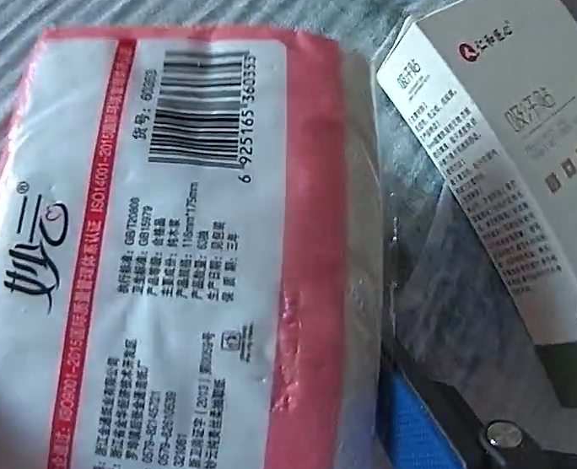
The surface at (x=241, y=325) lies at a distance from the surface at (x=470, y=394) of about 3.7 inches.
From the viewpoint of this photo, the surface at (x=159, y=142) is 3.8 inches away.
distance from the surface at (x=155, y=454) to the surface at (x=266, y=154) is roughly 2.3 inches
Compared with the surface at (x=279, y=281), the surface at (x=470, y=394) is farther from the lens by 2.3 inches.
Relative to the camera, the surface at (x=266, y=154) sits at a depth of 3.8 inches.
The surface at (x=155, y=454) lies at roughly 3.1 inches from the camera.
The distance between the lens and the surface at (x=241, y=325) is 3.4 inches.
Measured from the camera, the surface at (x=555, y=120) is 5.1 inches away.
